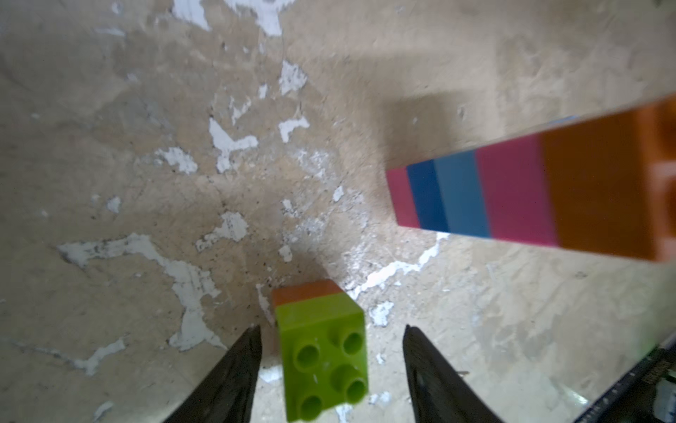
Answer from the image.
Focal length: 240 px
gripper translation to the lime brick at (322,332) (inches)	0.2 left; 0.5 up; 0.2 back
